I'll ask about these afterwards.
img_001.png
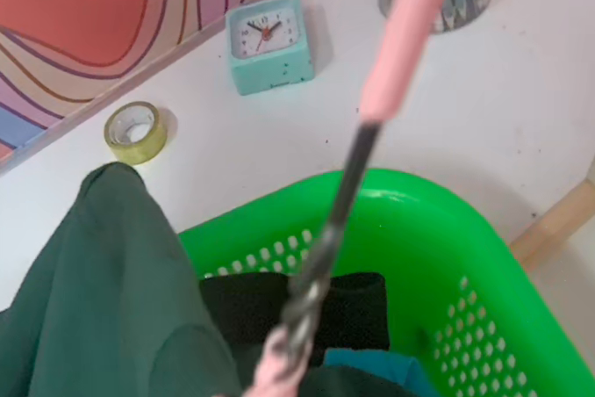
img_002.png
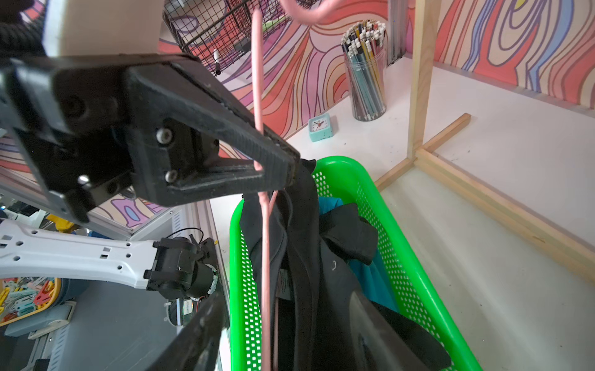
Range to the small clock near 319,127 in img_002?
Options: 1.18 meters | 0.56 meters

0.56 meters

